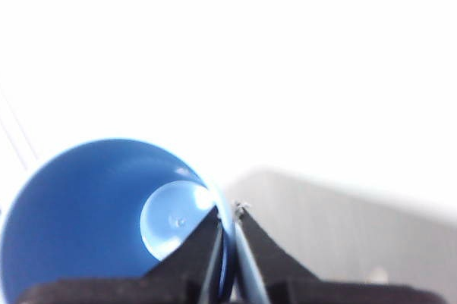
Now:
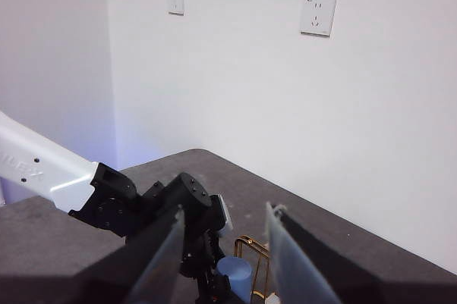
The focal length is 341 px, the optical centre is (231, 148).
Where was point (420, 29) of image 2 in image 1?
out of view
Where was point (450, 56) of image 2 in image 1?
out of view
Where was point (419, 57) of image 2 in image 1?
out of view
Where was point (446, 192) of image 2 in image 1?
out of view
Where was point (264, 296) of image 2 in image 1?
out of view
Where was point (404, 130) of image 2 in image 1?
out of view
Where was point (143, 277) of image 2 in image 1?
on the gripper
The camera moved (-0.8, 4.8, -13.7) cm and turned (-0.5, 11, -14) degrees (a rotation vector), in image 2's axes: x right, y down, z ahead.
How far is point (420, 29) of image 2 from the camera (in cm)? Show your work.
Match in image 1: out of view, so can't triangulate
Estimated depth ≈ 69.7 cm
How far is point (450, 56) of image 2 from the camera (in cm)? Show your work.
Match in image 1: out of view, so can't triangulate
Estimated depth ≈ 67.3 cm
